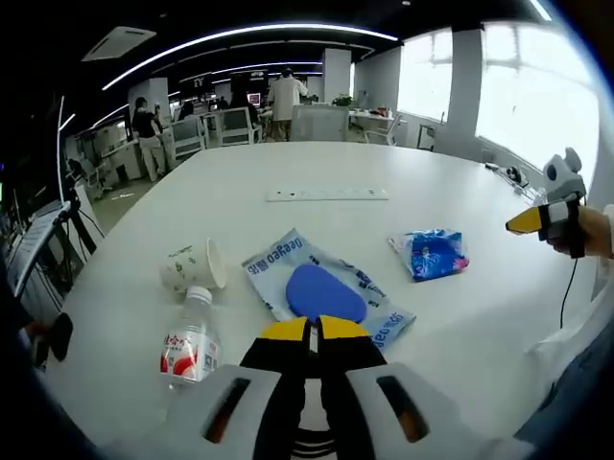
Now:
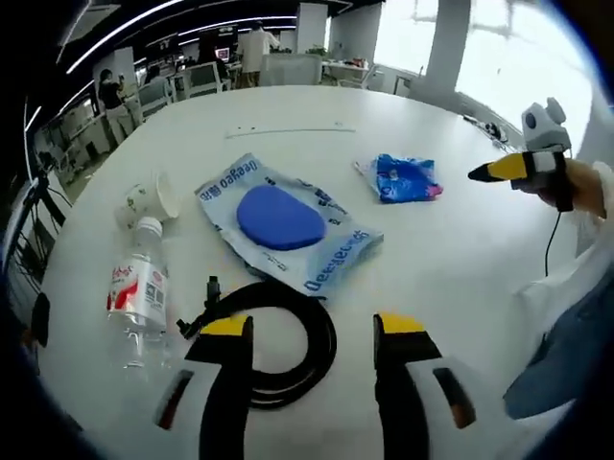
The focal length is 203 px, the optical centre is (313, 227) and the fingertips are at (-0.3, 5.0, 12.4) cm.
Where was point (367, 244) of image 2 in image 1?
[403, 327]
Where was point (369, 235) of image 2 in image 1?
[404, 317]
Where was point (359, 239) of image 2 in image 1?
[395, 321]
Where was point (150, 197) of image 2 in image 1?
[200, 267]
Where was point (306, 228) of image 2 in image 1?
[349, 311]
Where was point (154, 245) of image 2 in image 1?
[205, 314]
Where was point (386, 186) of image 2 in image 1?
[418, 264]
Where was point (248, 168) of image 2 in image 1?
[294, 245]
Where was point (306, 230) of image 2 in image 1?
[349, 313]
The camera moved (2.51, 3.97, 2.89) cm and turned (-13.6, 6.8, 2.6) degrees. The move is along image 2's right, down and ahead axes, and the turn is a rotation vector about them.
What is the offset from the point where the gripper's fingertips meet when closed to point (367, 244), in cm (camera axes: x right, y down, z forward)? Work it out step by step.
In image 1: (403, 327)
Lens distortion: too large to triangulate
Depth by eye: about 18.8 cm
Right of the camera: about 5.2 cm
Down from the camera: about 1.6 cm
From the fingertips = (right, down, depth) - fingertips = (5.2, 1.6, 18.8) - (-0.3, 5.0, 12.4) = (5.5, -3.4, 6.4) cm
Would the fingertips close on that exact spot? no
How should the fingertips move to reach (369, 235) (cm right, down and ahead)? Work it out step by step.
In image 1: (404, 317)
Lens distortion: too large to triangulate
Depth by eye: about 20.0 cm
Right of the camera: about 5.7 cm
Down from the camera: about 0.8 cm
From the fingertips = (right, down, depth) - fingertips = (5.7, 0.8, 20.0) - (-0.3, 5.0, 12.4) = (6.0, -4.2, 7.6) cm
Would the fingertips close on that exact spot? no
